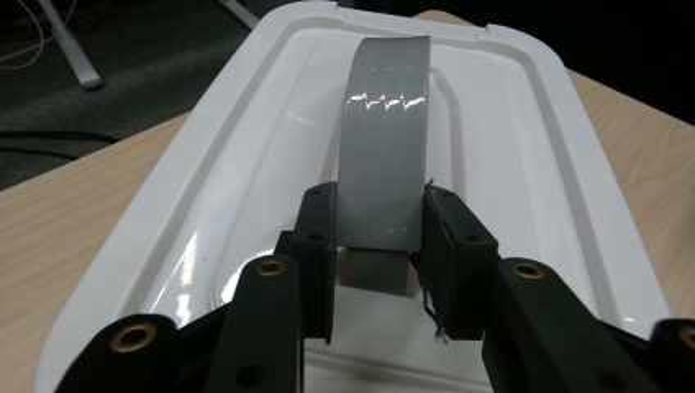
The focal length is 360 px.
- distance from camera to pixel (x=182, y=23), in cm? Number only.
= 171.2
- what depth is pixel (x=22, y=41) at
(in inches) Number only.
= 59.8
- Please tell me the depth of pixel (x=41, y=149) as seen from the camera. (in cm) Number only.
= 114.3
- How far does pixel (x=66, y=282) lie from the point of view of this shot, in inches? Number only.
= 9.3
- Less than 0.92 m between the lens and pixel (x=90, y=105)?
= No.
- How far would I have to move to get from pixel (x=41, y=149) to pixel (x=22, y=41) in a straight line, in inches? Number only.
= 29.7
